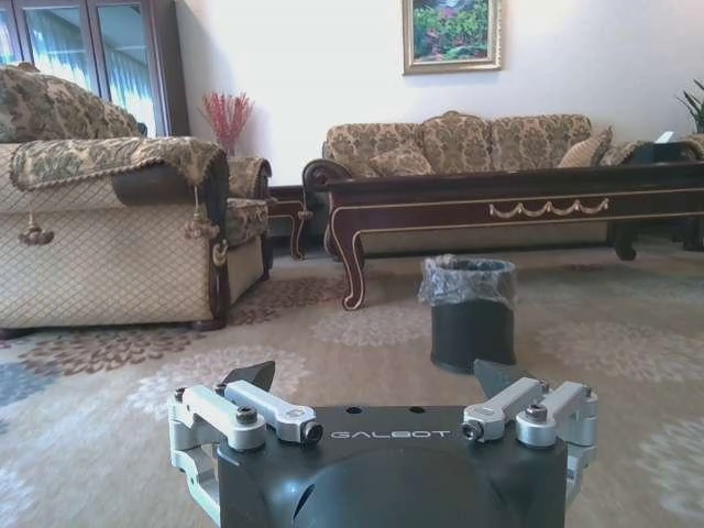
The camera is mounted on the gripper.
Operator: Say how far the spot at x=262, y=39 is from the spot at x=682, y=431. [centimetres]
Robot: 368.6 centimetres
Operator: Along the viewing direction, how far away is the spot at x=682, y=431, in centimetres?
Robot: 80.4 centimetres
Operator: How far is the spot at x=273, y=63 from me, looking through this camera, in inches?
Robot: 137.9 inches
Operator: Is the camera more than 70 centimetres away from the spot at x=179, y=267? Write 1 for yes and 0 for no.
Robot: 1
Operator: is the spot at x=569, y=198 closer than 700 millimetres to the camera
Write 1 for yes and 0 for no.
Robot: 0
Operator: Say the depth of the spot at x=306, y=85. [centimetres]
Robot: 353.8 centimetres
